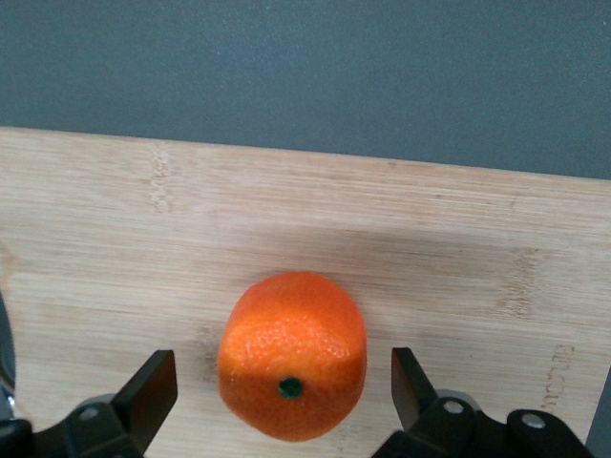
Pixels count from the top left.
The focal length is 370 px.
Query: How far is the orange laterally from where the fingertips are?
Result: right 0.5 cm
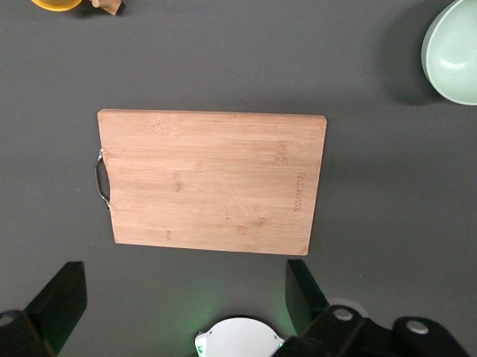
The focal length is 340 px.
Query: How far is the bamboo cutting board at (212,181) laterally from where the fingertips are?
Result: right 1.6 cm
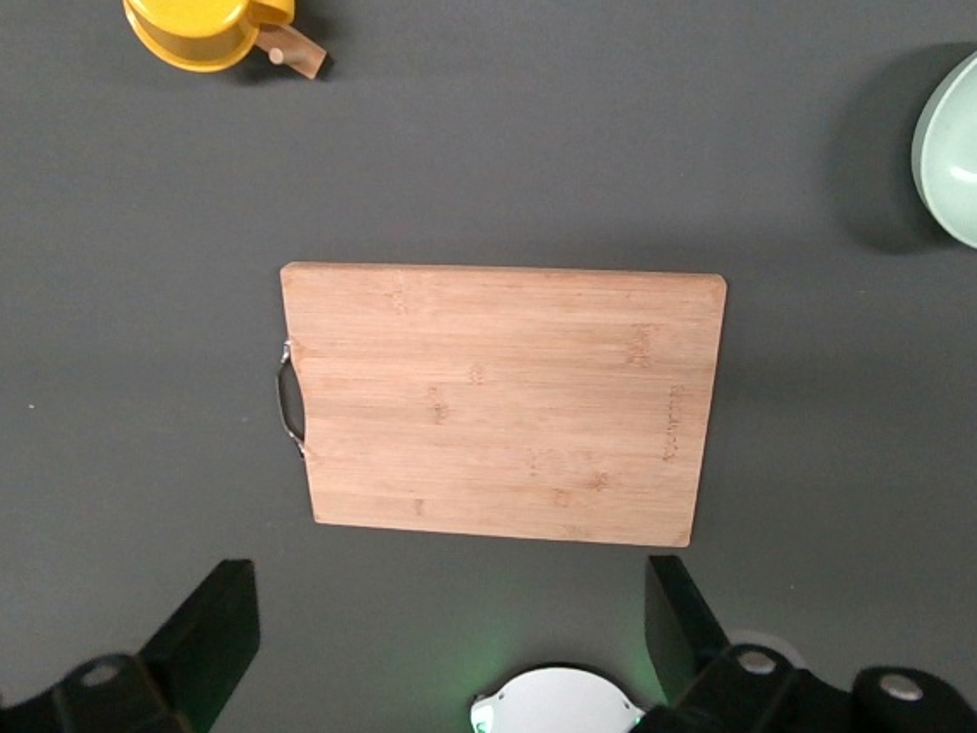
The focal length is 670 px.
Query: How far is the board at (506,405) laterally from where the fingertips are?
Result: right 1.9 cm
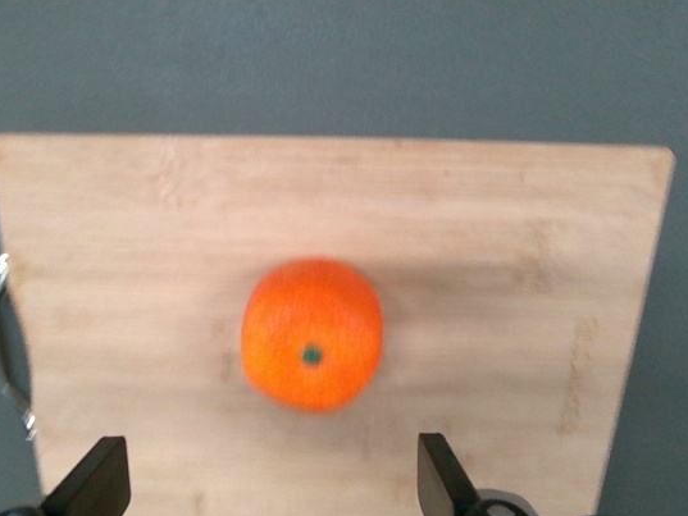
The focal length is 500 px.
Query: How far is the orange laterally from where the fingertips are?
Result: right 1.3 cm
